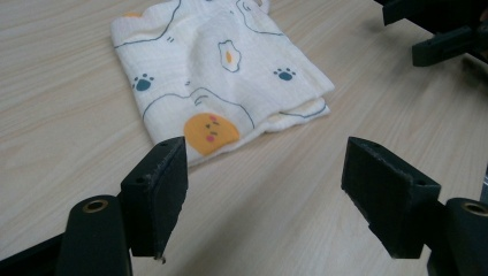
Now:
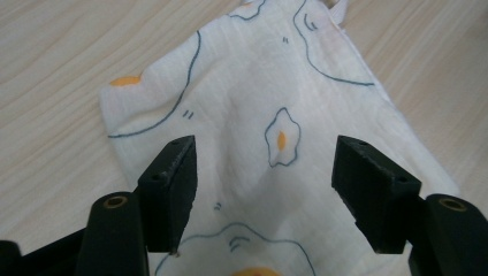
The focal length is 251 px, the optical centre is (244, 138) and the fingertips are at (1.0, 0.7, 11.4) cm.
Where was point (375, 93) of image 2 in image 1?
[284, 38]
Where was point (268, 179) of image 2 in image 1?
[222, 77]
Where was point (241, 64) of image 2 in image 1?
[204, 18]
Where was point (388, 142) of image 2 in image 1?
[292, 61]
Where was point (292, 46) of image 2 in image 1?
[236, 15]
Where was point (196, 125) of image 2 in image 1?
[174, 45]
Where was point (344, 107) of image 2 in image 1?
[267, 45]
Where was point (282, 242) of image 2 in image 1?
[230, 102]
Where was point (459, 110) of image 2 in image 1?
[339, 63]
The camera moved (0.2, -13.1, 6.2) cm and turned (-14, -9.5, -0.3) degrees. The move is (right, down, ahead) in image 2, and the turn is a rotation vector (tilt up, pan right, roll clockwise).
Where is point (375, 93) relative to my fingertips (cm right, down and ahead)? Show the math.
Same point in image 1: (284, 38)
Lens distortion: small
Without the rotation = (284, 38) rotated by (14, 9.5, 0.3) degrees = (339, -49)
Disparity in y = -49 - 93 = -142 px
Pixels from centre = -49 - 138 = -187 px
Depth = (focal length · move down - pixels from centre · move ahead) / disparity = (251 · (-13.1) - (-187) · 6.2) / (-142) = (-3288.1 - (-1159.4)) / (-142) = -2128.7 / (-142) = 15.0 cm
Right of the camera = (x - centre x) · depth / focal length = (375 - 244) · 15.0 / 251 = 7.8 cm
Down from the camera = (y - centre y) · depth / focal length = (93 - 138) · 15.0 / 251 = -2.7 cm
Offset = (right, down, depth) - fingertips = (7.8, -2.7, 15.0) - (1.0, 0.7, 11.4) = (6.8, -3.4, 3.6) cm
Would the fingertips close on that exact spot? no
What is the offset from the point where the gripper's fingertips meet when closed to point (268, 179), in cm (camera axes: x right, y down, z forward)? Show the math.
Same point in image 1: (222, 77)
Lens distortion: small
Without the rotation = (222, 77) rotated by (14, 9.5, 0.3) degrees = (264, 6)
Disparity in y = 6 - 179 = -173 px
Pixels from centre = 6 - 138 = -132 px
Depth = (focal length · move down - pixels from centre · move ahead) / disparity = (251 · (-13.1) - (-132) · 6.2) / (-173) = (-3288.1 - (-818.4)) / (-173) = -2469.7 / (-173) = 14.3 cm
Right of the camera = (x - centre x) · depth / focal length = (268 - 244) · 14.3 / 251 = 1.4 cm
Down from the camera = (y - centre y) · depth / focal length = (179 - 138) · 14.3 / 251 = 2.3 cm
Offset = (right, down, depth) - fingertips = (1.4, 2.3, 14.3) - (1.0, 0.7, 11.4) = (0.4, 1.6, 2.9) cm
Would the fingertips close on that exact spot? no
